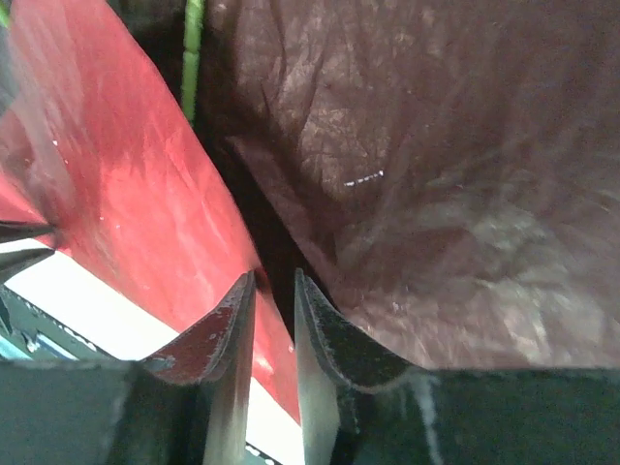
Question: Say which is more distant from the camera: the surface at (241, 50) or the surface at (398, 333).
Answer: The surface at (398, 333).

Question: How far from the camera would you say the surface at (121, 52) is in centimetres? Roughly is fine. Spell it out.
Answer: Fourteen centimetres.

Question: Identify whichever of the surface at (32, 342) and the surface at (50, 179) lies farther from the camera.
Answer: The surface at (32, 342).

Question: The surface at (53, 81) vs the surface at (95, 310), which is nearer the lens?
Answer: The surface at (53, 81).

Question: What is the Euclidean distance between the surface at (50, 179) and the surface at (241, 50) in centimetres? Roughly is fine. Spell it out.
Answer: Sixteen centimetres.

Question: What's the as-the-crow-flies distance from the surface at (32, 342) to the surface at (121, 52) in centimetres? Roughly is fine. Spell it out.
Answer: Forty centimetres.

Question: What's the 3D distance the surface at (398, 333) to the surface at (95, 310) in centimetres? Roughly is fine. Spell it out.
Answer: Twenty-three centimetres.

